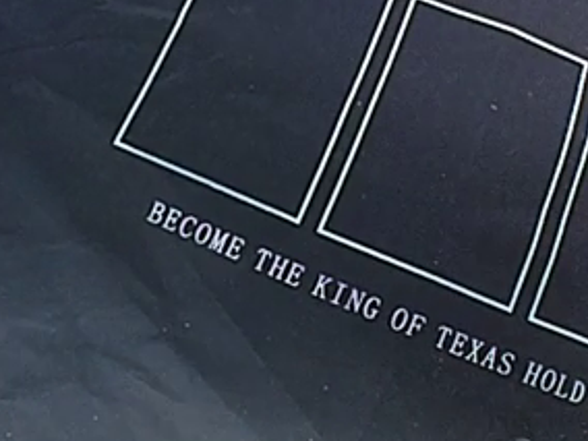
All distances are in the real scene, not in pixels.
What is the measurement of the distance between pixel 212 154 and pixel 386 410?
10.4cm

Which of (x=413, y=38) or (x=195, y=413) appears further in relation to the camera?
(x=413, y=38)

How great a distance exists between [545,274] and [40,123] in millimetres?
186

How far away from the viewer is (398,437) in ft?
0.720

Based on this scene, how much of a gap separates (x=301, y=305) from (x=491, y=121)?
9.1cm

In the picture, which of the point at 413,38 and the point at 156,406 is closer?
the point at 156,406

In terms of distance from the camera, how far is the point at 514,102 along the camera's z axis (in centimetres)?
24.0

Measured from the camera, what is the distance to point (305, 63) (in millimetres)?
245

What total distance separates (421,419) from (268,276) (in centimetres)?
6.9

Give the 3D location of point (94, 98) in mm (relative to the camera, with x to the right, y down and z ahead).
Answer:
(-72, -44, 245)

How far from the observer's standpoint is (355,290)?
229mm

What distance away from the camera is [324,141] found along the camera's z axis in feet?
0.786

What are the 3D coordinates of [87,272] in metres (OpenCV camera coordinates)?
(-0.069, 0.018, 0.233)

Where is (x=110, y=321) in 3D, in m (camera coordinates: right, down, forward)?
(-0.060, 0.035, 0.229)

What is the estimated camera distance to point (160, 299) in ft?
0.755

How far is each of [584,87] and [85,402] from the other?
0.674ft

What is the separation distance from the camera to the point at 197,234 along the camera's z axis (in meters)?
0.234

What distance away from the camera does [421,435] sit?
0.720 ft

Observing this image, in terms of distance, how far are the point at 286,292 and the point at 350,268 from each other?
0.022 m

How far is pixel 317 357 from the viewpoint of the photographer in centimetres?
22.5

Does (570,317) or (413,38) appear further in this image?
(413,38)
